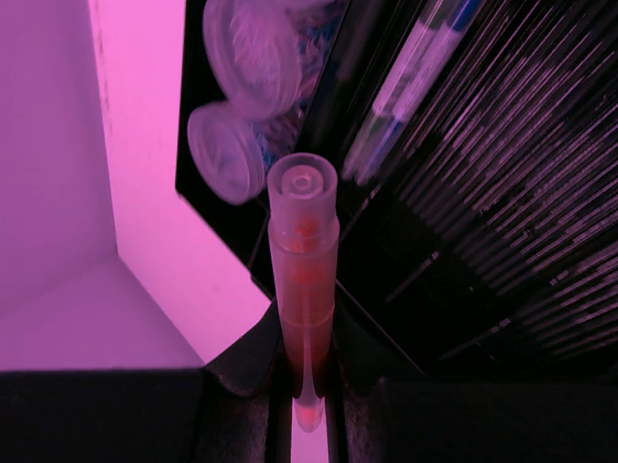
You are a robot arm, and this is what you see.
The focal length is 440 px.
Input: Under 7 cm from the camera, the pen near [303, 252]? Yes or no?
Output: No.
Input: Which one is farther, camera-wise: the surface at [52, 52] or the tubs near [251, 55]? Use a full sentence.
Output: Out of the surface at [52, 52] and the tubs near [251, 55], the one further from the camera is the surface at [52, 52].
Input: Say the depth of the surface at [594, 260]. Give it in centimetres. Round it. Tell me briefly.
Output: The surface at [594, 260] sits 18 cm from the camera.
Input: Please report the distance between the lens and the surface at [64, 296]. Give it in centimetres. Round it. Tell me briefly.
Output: The depth of the surface at [64, 296] is 82 cm.
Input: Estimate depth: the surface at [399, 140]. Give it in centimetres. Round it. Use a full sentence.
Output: In this image, the depth of the surface at [399, 140] is roughly 22 cm.
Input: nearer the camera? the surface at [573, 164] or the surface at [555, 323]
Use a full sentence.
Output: Depth-wise, of the surface at [573, 164] and the surface at [555, 323], the nearer is the surface at [573, 164].
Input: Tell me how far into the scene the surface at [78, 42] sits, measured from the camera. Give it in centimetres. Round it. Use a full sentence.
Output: In this image, the depth of the surface at [78, 42] is roughly 46 cm.
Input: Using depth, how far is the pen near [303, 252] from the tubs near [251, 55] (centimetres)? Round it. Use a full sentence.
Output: Going straight from the pen near [303, 252] to the tubs near [251, 55] covers 14 cm.
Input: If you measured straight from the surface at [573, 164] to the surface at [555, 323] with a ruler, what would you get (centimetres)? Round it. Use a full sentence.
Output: The surface at [555, 323] lies at a distance from the surface at [573, 164] of about 8 cm.
